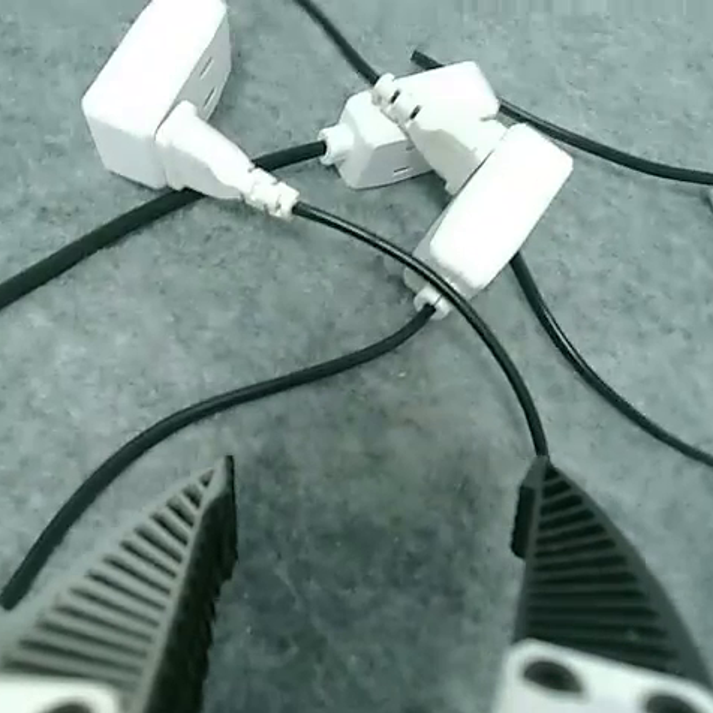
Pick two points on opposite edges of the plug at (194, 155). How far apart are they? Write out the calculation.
Real size ≈ 3.2 cm
Opposite edges: (160, 127), (258, 209)
Size in pixels = √((258 - 160)² + (209 - 127)²) = 128 px
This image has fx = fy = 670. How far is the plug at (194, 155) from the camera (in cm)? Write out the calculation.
Distance = focal length · real size / size in pixels = 670 · 3.2 / 128 = 16.8 cm
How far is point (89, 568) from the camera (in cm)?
9.0
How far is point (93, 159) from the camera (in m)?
0.198
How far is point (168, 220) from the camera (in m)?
0.196
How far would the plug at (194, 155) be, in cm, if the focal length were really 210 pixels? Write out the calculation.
Distance = focal length · real size / size in pixels = 210 · 3.2 / 128 = 5.2 cm
